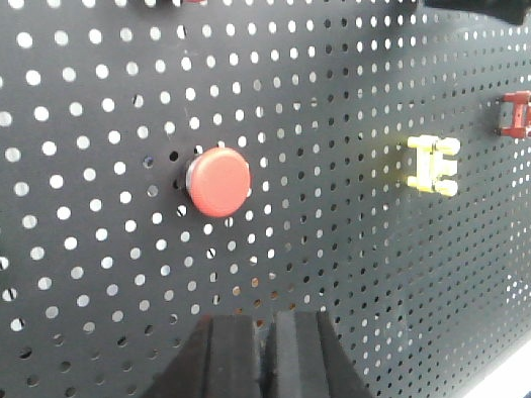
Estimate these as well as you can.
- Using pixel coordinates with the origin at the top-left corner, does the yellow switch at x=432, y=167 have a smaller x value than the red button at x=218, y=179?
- no
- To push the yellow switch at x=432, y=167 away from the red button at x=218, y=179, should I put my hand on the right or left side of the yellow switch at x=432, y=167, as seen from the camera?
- left
